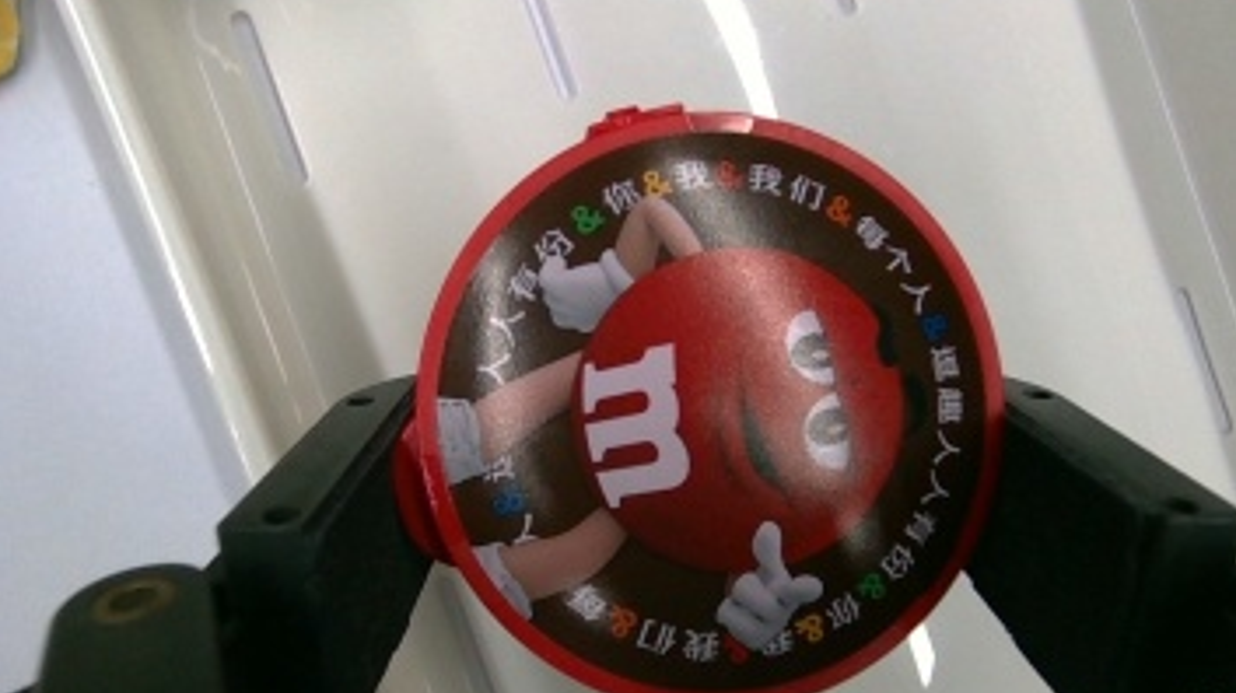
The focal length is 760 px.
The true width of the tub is 6.3cm.
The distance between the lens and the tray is 16.9cm.
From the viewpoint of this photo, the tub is 8.0cm away.
